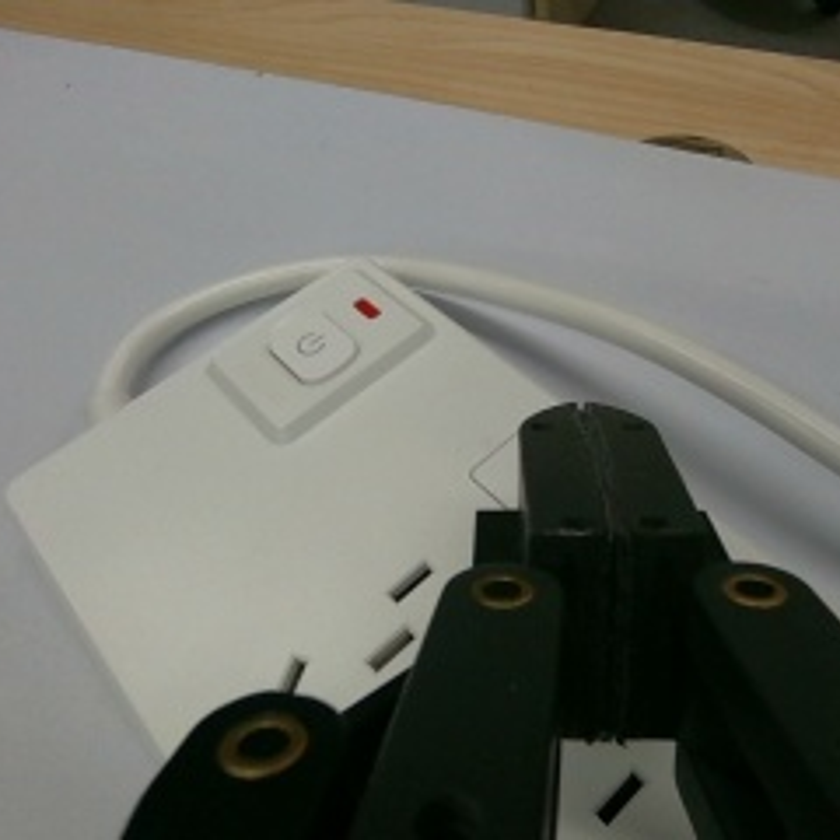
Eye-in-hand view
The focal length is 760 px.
What distance separates the power button at pixel x=313, y=348 from the camera, in inches? Tell me briefly. Answer: It's roughly 5.9in from the lens.
open gripper how much for the power button at pixel x=313, y=348, in inches? Tell me briefly. Answer: About 0.5in.
Give me the range from the camera to the white power strip at pixel x=246, y=519. (in inches) Tell me briefly. Answer: It's about 5.1in away.
